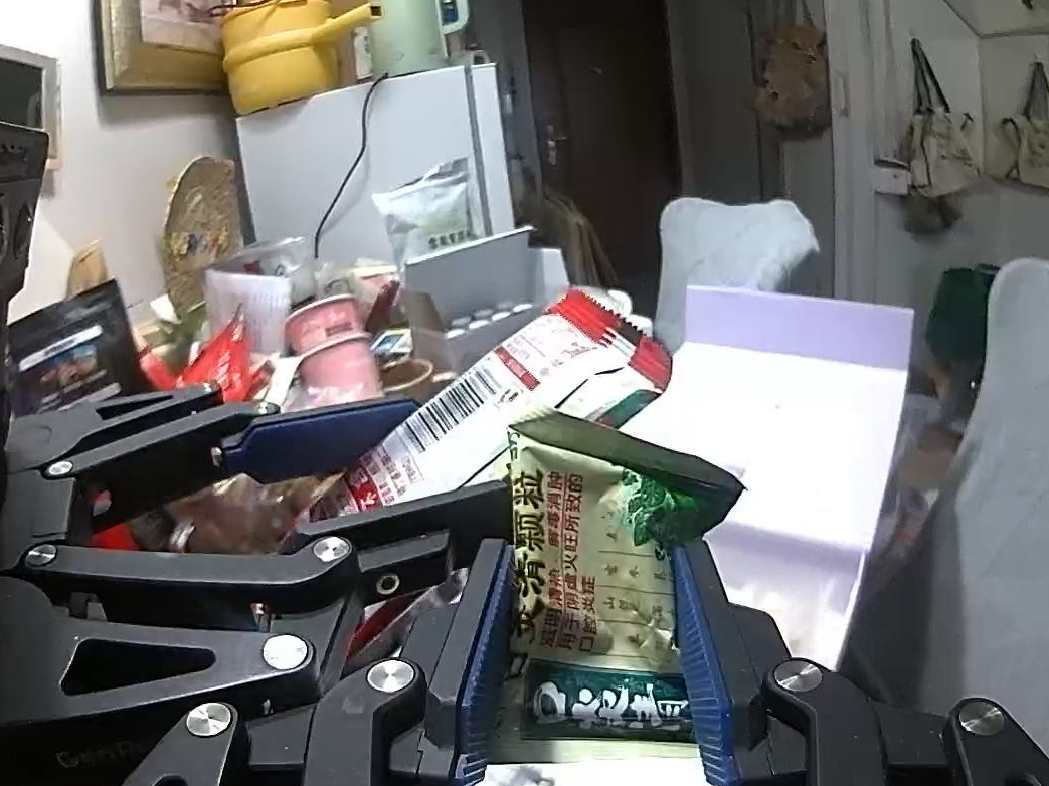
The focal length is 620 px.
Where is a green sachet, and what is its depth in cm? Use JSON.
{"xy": [603, 504], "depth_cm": 12.0}
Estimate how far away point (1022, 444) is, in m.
0.464
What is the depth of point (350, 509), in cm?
15.8
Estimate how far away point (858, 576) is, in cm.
34.0
